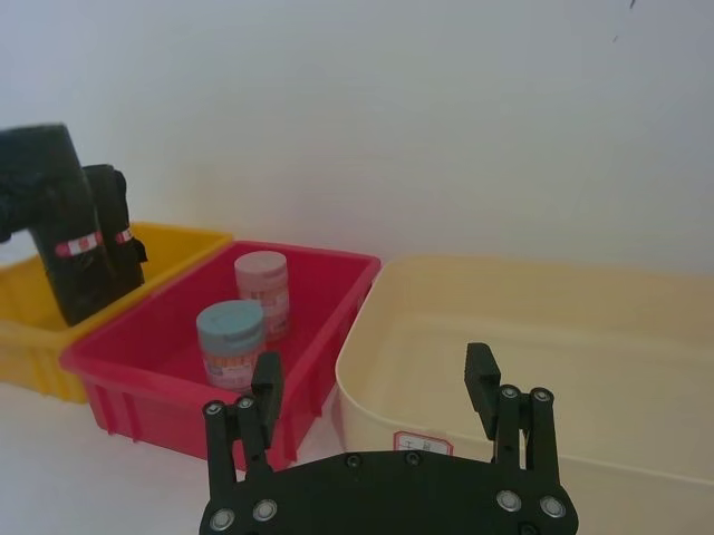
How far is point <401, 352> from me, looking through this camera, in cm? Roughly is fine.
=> Close to 42 cm.
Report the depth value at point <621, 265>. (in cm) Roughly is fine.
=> Roughly 43 cm.
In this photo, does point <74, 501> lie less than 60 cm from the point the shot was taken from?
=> Yep
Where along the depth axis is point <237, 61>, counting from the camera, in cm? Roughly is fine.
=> Roughly 48 cm.
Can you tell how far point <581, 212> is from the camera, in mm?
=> 429 mm from the camera.
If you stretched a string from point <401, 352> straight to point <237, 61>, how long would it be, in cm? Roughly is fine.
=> It's about 36 cm.
